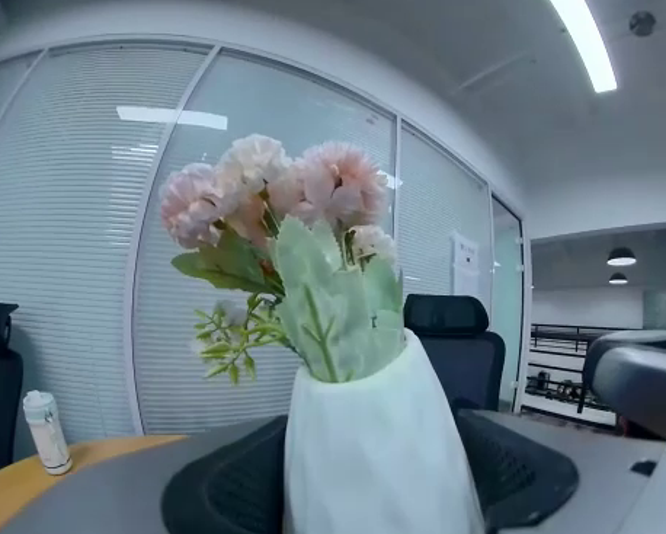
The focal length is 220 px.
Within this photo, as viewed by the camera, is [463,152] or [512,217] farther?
[512,217]

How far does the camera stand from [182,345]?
67.9 centimetres

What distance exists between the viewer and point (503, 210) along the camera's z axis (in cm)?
183.7

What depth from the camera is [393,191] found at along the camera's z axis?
3.752 feet

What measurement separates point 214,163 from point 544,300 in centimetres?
692.0

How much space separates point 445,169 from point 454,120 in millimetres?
626

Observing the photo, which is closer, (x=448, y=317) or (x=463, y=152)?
(x=448, y=317)

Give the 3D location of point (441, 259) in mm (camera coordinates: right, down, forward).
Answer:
(662, -59, 1252)

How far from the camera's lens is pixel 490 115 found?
72.99 inches

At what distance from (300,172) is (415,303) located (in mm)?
778

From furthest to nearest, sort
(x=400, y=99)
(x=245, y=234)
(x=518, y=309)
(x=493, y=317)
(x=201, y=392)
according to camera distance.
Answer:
(x=518, y=309)
(x=493, y=317)
(x=400, y=99)
(x=201, y=392)
(x=245, y=234)

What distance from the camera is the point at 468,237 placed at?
140.6 cm

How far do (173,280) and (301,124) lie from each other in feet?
2.80

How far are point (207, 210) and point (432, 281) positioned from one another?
128.0 centimetres

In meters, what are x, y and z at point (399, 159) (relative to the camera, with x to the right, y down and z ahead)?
(0.361, -0.633, 1.192)

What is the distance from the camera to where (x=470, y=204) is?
1478mm

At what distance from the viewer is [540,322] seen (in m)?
4.12

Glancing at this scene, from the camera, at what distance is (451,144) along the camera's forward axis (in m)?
1.47

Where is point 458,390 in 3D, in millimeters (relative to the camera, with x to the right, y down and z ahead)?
(464, 458, 649)

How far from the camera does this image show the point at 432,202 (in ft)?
4.19

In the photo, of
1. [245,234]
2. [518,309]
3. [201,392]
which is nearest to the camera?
[245,234]
